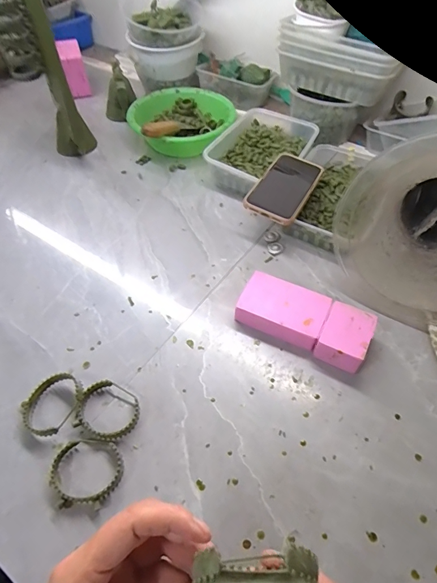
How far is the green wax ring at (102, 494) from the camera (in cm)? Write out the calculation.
Opposite edges: (49, 473), (123, 473)
Real size ~ 7.4 cm
Size in the image = 123 - 49 = 74 px
Focal length ~ 370 px
Distance = focal length * real size / size in the image = 370 * 7.4 / 74 = 37.0 cm
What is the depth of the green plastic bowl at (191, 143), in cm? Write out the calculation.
Opposite edges: (126, 120), (235, 120)
Real size ~ 21.4 cm
Size in the image = 235 - 126 = 109 px
Distance = focal length * real size / size in the image = 370 * 21.4 / 109 = 72.6 cm
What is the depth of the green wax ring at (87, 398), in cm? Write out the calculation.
Opposite edges: (75, 412), (140, 411)
Real size ~ 7.1 cm
Size in the image = sqrt((140 - 75)**2 + (412 - 411)**2) = 65 px
Distance = focal length * real size / size in the image = 370 * 7.1 / 65 = 40.4 cm
